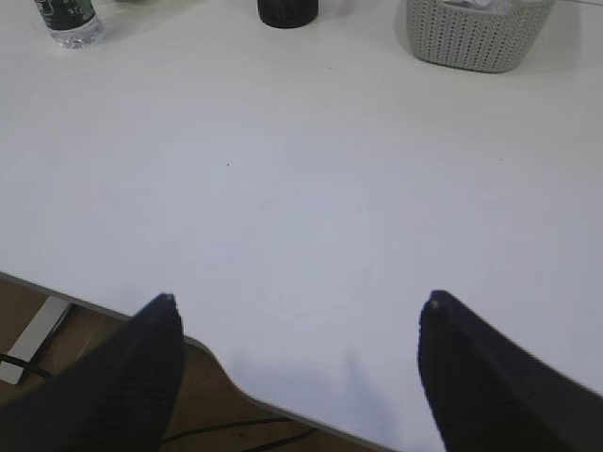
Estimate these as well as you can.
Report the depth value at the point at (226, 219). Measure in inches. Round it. About 16in.
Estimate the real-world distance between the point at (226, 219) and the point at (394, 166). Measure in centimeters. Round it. Somewhere around 16cm.
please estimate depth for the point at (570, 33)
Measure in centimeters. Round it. About 56cm from the camera.
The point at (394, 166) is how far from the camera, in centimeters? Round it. I'd say 44cm.
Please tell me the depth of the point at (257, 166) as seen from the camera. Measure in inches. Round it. 18in from the camera.
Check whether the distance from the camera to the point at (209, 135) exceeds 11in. Yes
